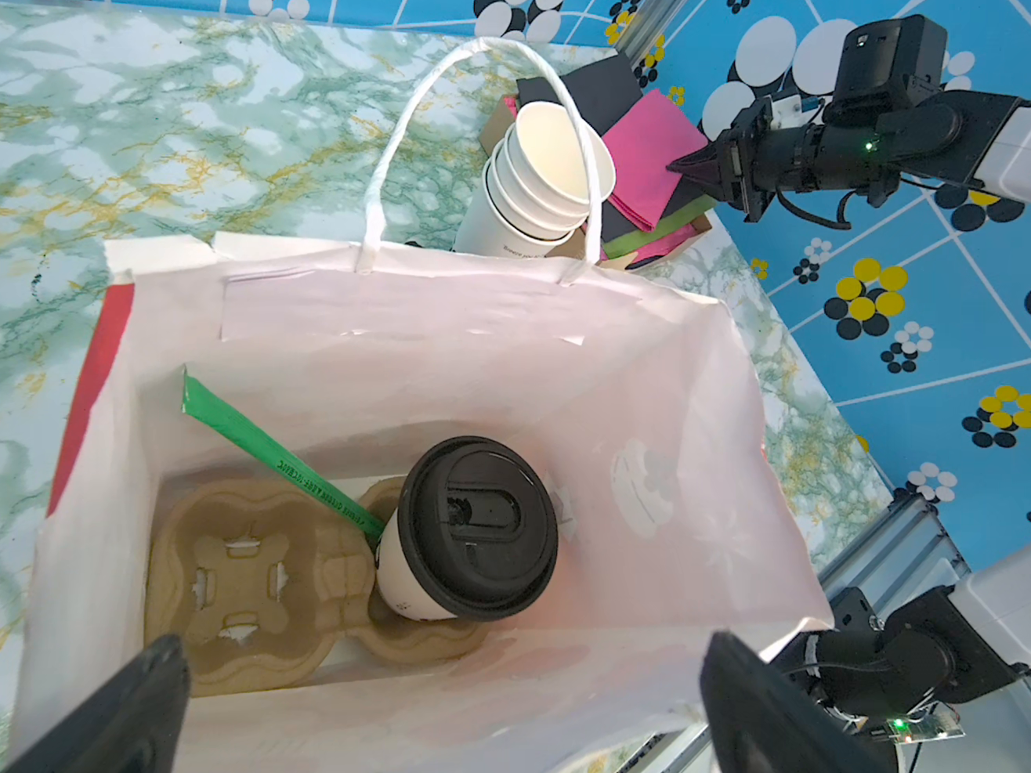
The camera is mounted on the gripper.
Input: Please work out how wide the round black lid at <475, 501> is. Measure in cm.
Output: 8.2 centimeters
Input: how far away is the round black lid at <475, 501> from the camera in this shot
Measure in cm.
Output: The camera is 26.4 centimeters from the round black lid at <475, 501>.
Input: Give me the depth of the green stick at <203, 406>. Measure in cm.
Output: About 18.6 centimeters from the camera.
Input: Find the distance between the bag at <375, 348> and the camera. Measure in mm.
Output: It's about 202 millimeters away.
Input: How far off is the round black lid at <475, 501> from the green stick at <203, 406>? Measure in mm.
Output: ~138 millimeters
